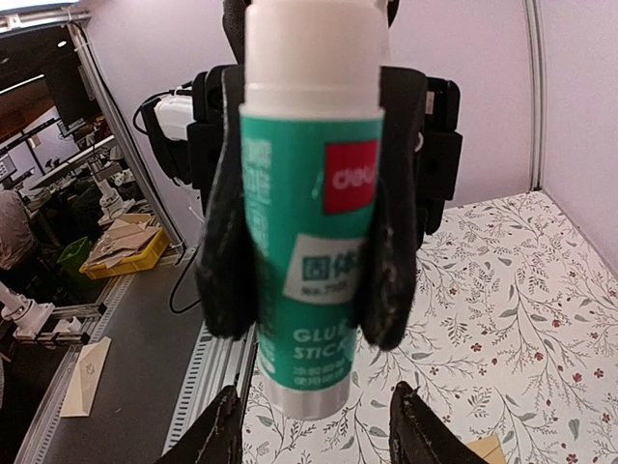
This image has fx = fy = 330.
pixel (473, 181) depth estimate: 30.5 in
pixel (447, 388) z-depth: 16.4 in
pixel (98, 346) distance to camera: 26.6 in
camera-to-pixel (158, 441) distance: 17.6 in
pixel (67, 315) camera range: 32.3 in
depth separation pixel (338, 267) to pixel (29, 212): 98.4 in
